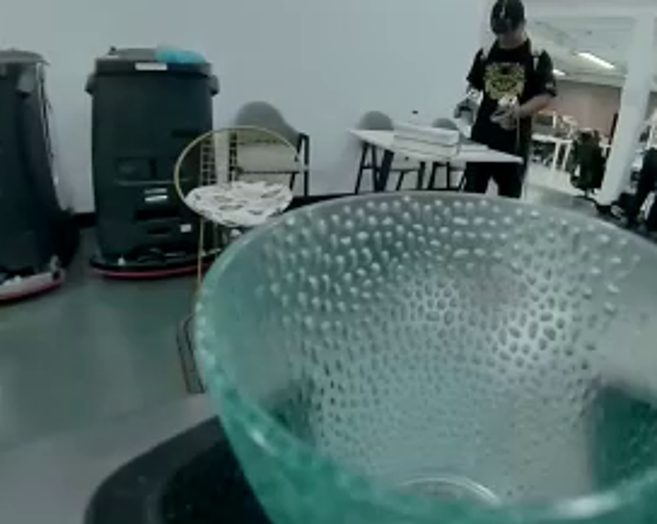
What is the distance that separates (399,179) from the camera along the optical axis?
10.278 feet

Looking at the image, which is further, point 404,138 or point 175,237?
point 175,237

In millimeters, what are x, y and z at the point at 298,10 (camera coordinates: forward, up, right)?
(2197, 1681, -297)

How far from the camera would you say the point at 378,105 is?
2.747 meters

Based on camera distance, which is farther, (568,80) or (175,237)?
(568,80)

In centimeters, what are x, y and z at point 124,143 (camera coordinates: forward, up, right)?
(156.2, 48.5, -92.4)

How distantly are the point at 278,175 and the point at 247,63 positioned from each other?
0.774m

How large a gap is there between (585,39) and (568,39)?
0.267 meters

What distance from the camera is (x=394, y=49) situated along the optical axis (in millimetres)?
2589

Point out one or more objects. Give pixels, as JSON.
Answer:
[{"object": "cup", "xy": [474, 397]}]

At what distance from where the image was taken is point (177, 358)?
1425 mm

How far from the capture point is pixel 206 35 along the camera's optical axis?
6.805ft

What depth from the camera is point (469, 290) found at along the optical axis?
118 mm

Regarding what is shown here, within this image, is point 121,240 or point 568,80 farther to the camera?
point 568,80

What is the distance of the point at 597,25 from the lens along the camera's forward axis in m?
3.175

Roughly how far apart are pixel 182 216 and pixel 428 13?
98.38 inches

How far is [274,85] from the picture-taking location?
2.374 meters

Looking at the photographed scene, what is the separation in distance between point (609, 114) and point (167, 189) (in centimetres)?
632.8
